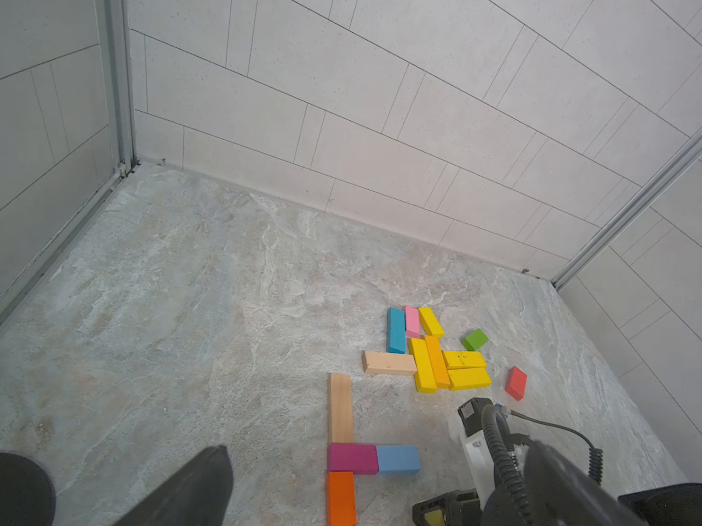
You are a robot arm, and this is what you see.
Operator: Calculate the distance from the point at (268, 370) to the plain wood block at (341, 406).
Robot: 10.3 centimeters
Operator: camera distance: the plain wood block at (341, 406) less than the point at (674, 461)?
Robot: Yes.
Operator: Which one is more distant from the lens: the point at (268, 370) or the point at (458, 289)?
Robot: The point at (458, 289) is deeper.
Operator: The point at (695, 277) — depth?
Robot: The camera is 65.6 centimeters from the point at (695, 277).
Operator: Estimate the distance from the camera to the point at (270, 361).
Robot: Somewhere near 42.2 centimeters.
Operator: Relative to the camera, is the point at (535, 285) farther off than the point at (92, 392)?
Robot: Yes.
